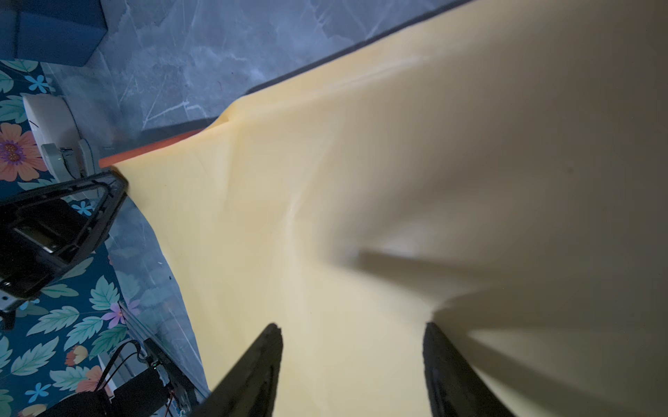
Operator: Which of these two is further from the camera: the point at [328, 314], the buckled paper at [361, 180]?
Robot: point at [328, 314]
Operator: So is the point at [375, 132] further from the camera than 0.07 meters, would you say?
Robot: Yes
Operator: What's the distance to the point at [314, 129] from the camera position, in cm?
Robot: 10.1
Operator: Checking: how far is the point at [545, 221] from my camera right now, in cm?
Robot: 6.7
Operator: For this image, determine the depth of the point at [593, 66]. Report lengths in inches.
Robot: 2.1
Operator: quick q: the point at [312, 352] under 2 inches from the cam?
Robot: No
